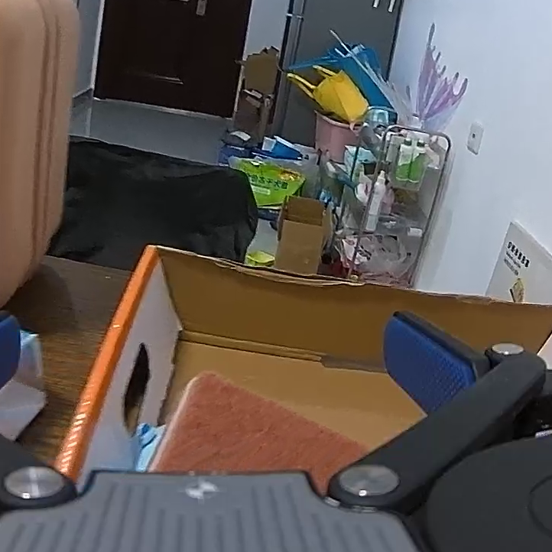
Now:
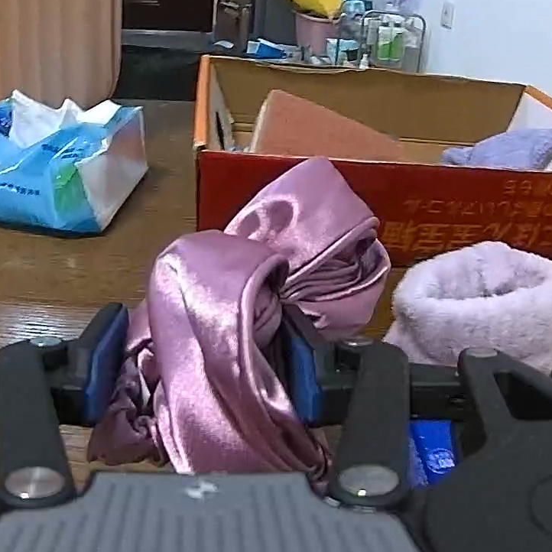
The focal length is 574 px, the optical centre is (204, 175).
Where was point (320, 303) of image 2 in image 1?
out of view
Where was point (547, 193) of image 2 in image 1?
out of view
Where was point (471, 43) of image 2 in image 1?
[498, 174]
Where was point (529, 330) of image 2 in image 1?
out of view
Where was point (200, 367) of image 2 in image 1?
out of view
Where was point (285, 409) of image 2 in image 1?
out of view
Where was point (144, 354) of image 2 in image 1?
out of view
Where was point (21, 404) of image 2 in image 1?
on the gripper
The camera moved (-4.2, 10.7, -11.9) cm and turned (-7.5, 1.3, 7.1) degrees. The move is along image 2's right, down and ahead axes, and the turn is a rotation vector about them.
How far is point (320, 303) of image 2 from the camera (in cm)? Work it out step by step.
Match in image 1: out of view, so can't triangulate
Depth by eye ≈ 16.2 cm
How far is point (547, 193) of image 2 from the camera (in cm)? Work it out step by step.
Match in image 1: out of view, so can't triangulate
Depth by eye ≈ 30.8 cm
